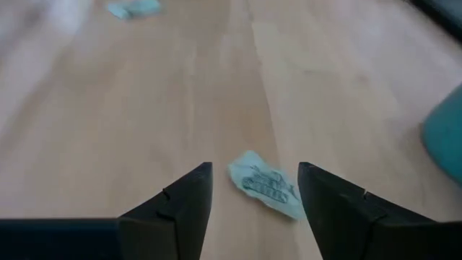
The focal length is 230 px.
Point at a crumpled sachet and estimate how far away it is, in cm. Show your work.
Position in the image: (264, 184)
Edge pixels: (260, 200), (281, 171)
Span in pixels = sqrt((281 - 260)^2 + (200 - 171)^2) = 36 px
True span: about 2.5 cm
Distance = focal length * true span / span in pixels = 230 * 2.5 / 36 = 16.0 cm
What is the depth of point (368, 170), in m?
0.177
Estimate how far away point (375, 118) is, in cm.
21.5
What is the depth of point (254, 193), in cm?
15.2
